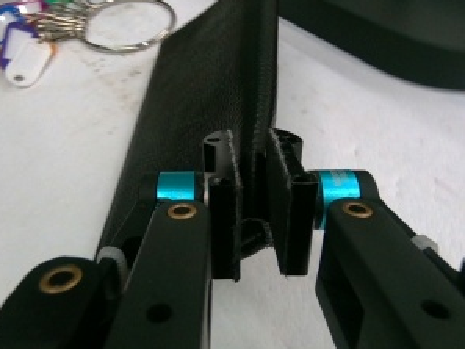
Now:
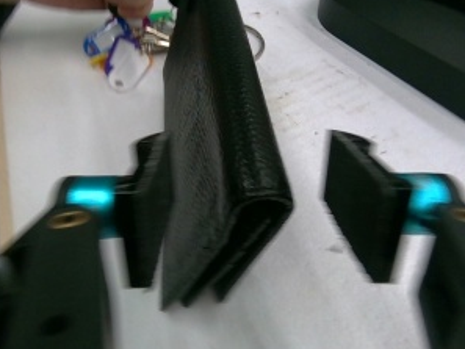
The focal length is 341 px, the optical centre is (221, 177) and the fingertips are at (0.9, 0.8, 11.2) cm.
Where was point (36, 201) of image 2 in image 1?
out of view
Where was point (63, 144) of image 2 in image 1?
out of view
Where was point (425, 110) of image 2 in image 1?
[340, 63]
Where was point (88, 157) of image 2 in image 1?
out of view
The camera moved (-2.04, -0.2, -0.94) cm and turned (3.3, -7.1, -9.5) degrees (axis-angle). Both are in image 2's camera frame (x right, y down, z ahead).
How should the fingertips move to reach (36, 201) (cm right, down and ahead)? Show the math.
In image 1: out of view, so can't triangulate
Depth by eye ≈ 20.9 cm
Right of the camera = (x - centre x) * depth / focal length = (36 - 221) * 20.9 / 341 = -11.3 cm
Down from the camera = (y - centre y) * depth / focal length = (201 - 177) * 20.9 / 341 = 1.5 cm
From the fingertips = (right, down, depth) - fingertips = (-11.3, 1.5, 20.9) - (0.9, 0.8, 11.2) = (-12.2, 0.7, 9.7) cm
Between the fingers? no
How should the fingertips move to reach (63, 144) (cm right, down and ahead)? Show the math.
In image 1: out of view, so can't triangulate
Depth by eye ≈ 24.1 cm
Right of the camera = (x - centre x) * depth / focal length = (63 - 221) * 24.1 / 341 = -11.2 cm
Down from the camera = (y - centre y) * depth / focal length = (144 - 177) * 24.1 / 341 = -2.3 cm
From the fingertips = (right, down, depth) - fingertips = (-11.2, -2.3, 24.1) - (0.9, 0.8, 11.2) = (-12.1, -3.1, 12.9) cm
Between the fingers? no
